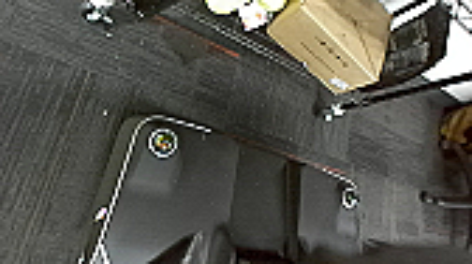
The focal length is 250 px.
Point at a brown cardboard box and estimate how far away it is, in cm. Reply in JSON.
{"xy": [332, 32], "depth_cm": 64.0}
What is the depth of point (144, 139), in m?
0.468
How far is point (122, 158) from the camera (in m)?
0.464
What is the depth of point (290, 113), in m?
1.008
